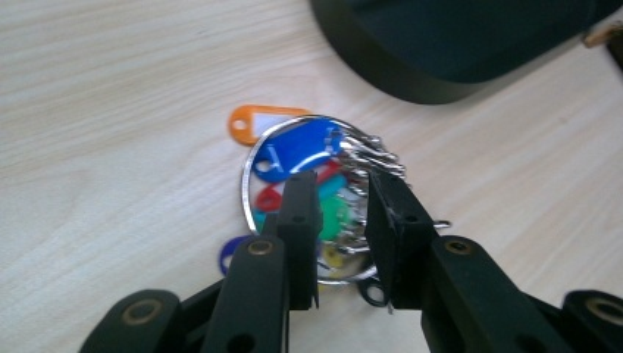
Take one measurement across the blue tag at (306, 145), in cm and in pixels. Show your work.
Physical span ≈ 4.8 cm
Edge pixels: (253, 169), (340, 131)
Span in the image = √((340 − 253)² + (169 − 131)²) = 95 px
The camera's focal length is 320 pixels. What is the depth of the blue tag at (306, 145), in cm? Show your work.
Depth = focal length × physical span / span in the image = 320 × 4.8 / 95 = 16.2 cm
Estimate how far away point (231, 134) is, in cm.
16.3
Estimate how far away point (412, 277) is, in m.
0.080
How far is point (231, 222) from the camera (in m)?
0.154
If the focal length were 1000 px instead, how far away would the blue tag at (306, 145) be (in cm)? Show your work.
Depth = focal length × physical span / span in the image = 1000 × 4.8 / 95 = 50.5 cm
